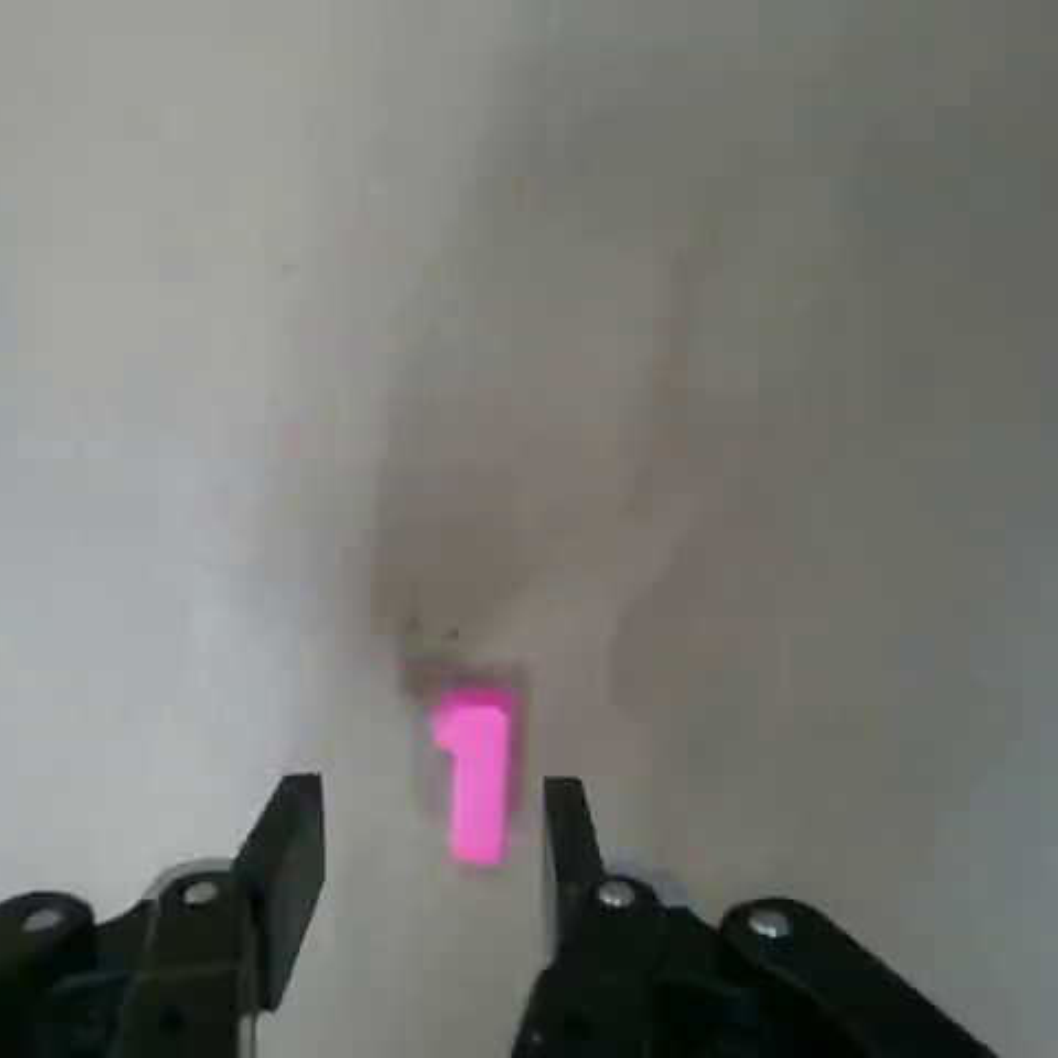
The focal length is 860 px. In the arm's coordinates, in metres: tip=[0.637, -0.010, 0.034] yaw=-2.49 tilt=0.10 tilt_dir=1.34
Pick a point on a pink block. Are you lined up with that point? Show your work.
Pink block: at (472, 721)
Spot straight below the gripper: (449, 767)
Error right in the picture ≈ 0.005 m
Error up in the picture ≈ 0.010 m
Picture right, in the arm's axes = (cos(yaw), sin(yaw)) = (cos(-2.49), sin(-2.49)) = (-0.795, -0.606)
Picture up, in the arm's axes = (-sin(yaw), cos(yaw)) = (0.606, -0.795)
Move = error right × picture right + error up × picture up = 0.005 × (-0.795, -0.606) + 0.010 × (0.606, -0.795) = (0.002, -0.011) m
Goal = tip + move = (0.637, -0.010) + (0.002, -0.011) = (0.639, -0.021) m
Length of the move = √(0.002² + (-0.011)²) = 0.011 m
Lined up (within 0.02 m)? 0.011 < 0.02, so yes
